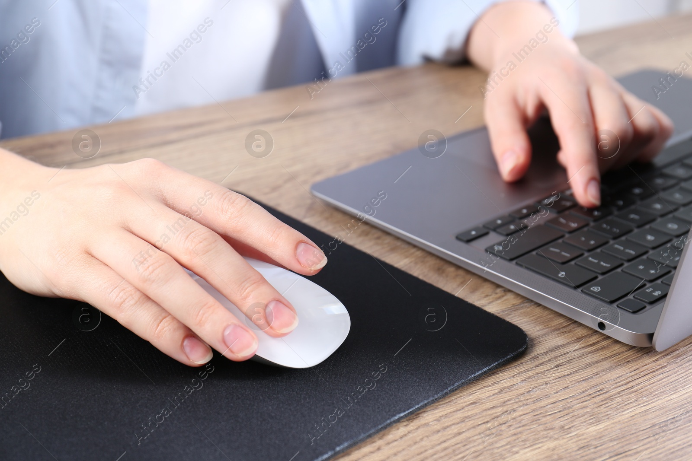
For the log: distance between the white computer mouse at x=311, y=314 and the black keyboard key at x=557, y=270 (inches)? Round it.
approx. 5 in
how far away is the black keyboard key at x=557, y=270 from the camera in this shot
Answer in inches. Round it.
approx. 16 in
